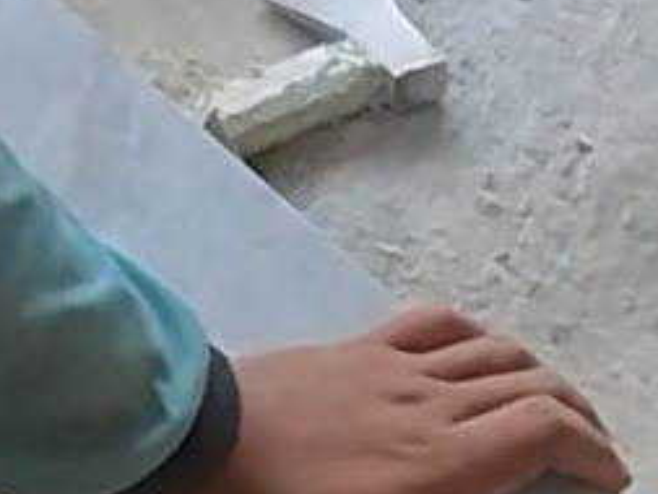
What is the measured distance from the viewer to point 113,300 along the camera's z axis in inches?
17.62

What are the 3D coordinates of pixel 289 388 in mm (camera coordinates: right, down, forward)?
(-13, 47, 501)

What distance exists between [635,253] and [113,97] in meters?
0.222

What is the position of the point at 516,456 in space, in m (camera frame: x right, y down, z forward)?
(0.058, 0.065, 0.474)

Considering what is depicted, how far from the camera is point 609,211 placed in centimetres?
63.0

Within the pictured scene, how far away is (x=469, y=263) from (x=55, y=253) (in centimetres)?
23.3

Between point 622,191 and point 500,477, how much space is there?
200 mm

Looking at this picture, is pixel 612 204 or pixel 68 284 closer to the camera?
pixel 68 284

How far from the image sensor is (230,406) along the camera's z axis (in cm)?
48.4

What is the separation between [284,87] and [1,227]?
0.269 m

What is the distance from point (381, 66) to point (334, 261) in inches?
4.85

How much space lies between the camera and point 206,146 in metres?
0.603

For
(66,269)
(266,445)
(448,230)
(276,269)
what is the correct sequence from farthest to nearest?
(448,230) > (276,269) > (266,445) > (66,269)

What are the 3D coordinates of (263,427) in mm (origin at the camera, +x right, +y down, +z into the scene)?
(-21, 58, 487)

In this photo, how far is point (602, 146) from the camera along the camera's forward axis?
25.46 inches

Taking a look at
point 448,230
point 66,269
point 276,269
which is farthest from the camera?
point 448,230

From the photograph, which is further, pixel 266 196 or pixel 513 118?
pixel 513 118

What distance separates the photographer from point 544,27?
2.263 ft

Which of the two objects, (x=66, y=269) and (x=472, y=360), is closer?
(x=66, y=269)

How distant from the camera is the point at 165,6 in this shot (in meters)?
0.715

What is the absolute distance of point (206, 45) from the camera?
698 mm

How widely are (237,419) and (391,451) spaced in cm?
5.0

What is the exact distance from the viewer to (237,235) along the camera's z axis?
1.899 ft
